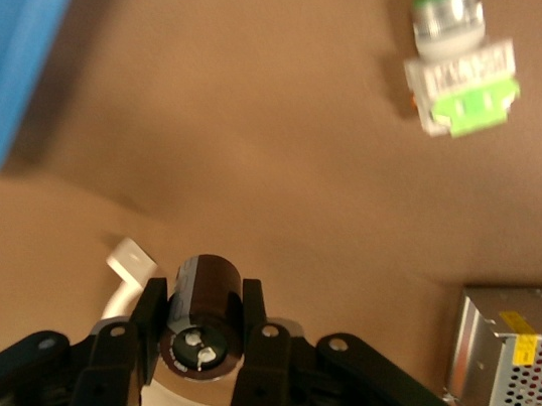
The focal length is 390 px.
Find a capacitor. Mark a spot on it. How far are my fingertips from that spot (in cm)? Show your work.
Where the fingertips would meet: at (203, 316), depth ≈ 16.4 cm
Capacitor: at (200, 341), depth ≈ 13.6 cm
Forward = object depth − fingertip depth = 13.6 − 16.4 = -2.8 cm
Right of the fingertips ≈ 0.1 cm
Down from the fingertips ≈ -0.2 cm
Straight-line distance = √(forward² + right² + down²) = √((-2.8)² + 0.1² + (-0.2)²) = 2.8 cm
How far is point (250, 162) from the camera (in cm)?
22.5
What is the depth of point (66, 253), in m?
0.261
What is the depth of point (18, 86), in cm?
19.3
